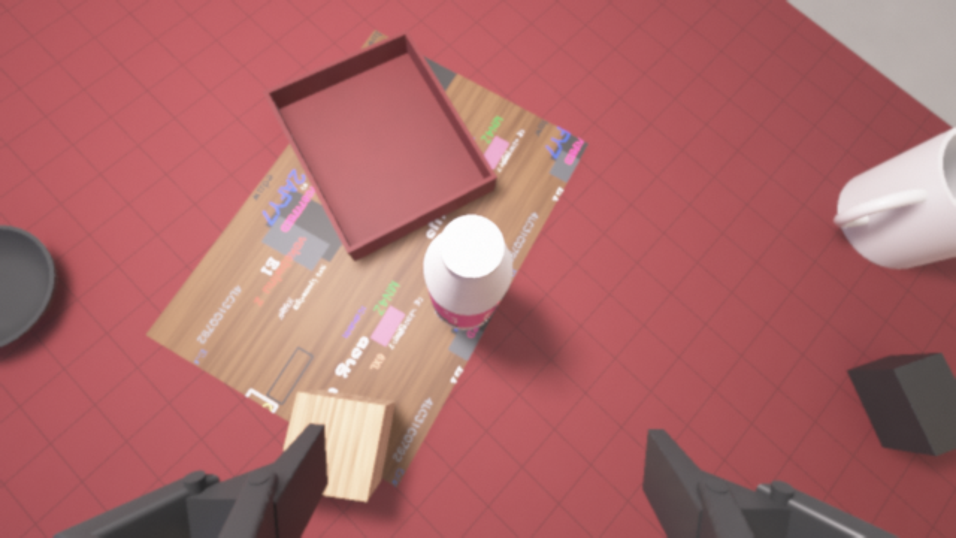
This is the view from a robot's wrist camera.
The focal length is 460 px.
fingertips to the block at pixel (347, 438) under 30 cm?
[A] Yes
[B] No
[A] Yes
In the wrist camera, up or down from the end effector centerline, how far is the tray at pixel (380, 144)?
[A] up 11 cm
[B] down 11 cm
[A] up 11 cm
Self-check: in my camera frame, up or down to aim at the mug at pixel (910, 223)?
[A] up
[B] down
[A] up
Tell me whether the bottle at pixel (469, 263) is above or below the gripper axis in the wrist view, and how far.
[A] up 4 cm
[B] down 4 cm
[A] up 4 cm
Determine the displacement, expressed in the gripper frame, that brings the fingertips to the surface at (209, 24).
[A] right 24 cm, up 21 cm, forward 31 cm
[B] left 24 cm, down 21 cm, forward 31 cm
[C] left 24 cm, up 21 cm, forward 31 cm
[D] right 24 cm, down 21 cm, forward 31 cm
[C] left 24 cm, up 21 cm, forward 31 cm
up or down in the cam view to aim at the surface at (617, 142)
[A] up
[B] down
[A] up
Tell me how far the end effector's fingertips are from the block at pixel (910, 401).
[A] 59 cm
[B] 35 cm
[B] 35 cm
